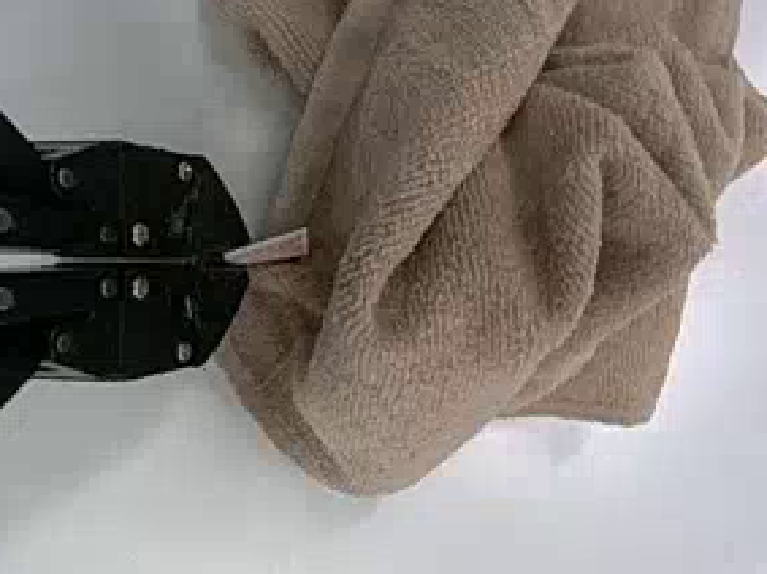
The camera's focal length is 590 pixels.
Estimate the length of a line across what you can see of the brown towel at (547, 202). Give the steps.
Actual size ≈ 14.9 cm
Edges: (273, 216), (717, 194)
Size in the image = √((717 − 273)² + (216 − 194)²) = 445 px
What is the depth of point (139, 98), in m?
0.180
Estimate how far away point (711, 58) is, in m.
0.279
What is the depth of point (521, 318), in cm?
16.2
